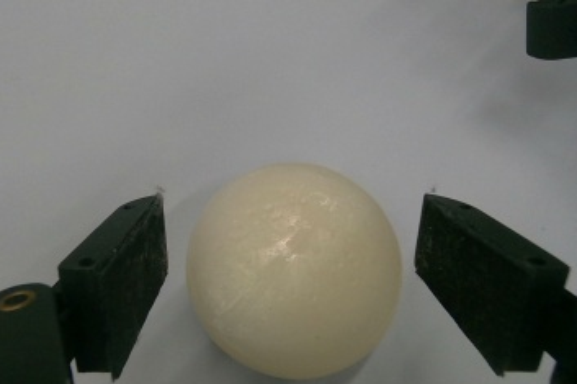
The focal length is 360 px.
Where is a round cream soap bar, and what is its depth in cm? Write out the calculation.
Location: (295, 265)
Endpoints: (187, 271), (401, 271)
Span in the image = 401 - 187 = 214 px
Physical span ≈ 6.5 cm
Depth = focal length · physical span / span in the image = 360 · 6.5 / 214 = 10.9 cm
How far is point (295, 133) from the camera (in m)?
0.17
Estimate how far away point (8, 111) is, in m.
0.17
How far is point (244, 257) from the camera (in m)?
0.10
